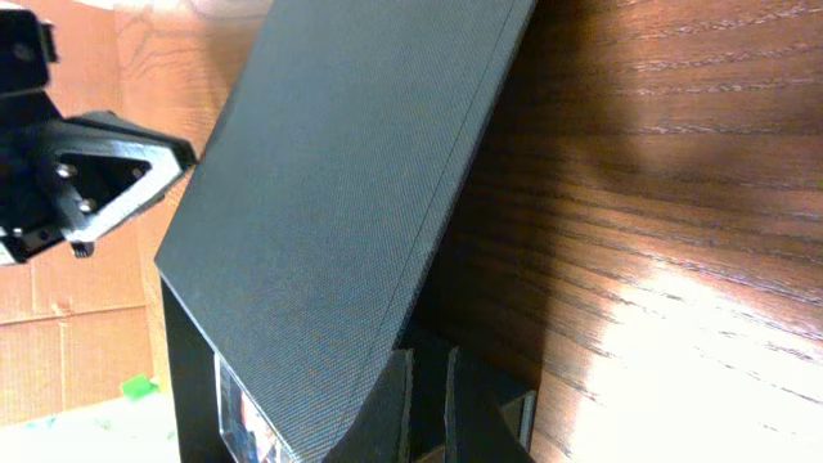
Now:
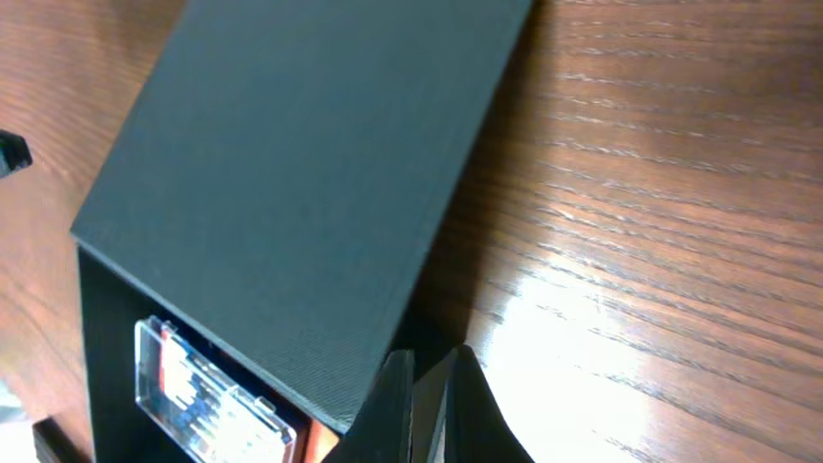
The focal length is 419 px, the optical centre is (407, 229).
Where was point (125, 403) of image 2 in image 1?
[208, 431]
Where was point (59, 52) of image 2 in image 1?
[190, 124]
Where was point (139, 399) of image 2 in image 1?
[222, 432]
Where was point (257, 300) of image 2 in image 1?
[259, 333]
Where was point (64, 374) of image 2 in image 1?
hidden
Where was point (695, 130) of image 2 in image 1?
[802, 74]
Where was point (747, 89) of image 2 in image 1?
out of view
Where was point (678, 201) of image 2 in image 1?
[788, 187]
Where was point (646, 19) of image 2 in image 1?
out of view
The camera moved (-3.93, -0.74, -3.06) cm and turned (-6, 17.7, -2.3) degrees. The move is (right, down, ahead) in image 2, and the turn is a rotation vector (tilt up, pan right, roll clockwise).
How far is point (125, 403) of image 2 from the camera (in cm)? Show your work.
Match in image 1: (208, 431)
Lens distortion: small
Corrected for the turn = (208, 431) rotated by (6, -17.7, 2.3) degrees = (22, 406)
Shift in x = 22 - 125 = -103 px
Pixels from centre = 22 - 407 = -385 px
Depth = (focal length * move right - pixels from centre * move ahead) / shift = (419 * (-3.93) - (-385) * (-3.06)) / (-103) = (-1646.67 - 1178.1) / (-103) = -2824.77 / (-103) = 27.4 cm
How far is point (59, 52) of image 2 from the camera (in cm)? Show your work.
Match in image 1: (190, 124)
Lens distortion: small
Corrected for the turn = (190, 124) rotated by (6, -17.7, 2.3) degrees = (-21, 26)
Shift in x = -21 - 59 = -80 px
Pixels from centre = -21 - 407 = -428 px
Depth = (focal length * move right - pixels from centre * move ahead) / shift = (419 * (-3.93) - (-428) * (-3.06)) / (-80) = (-1646.67 - 1309.68) / (-80) = -2956.35 / (-80) = 37.0 cm
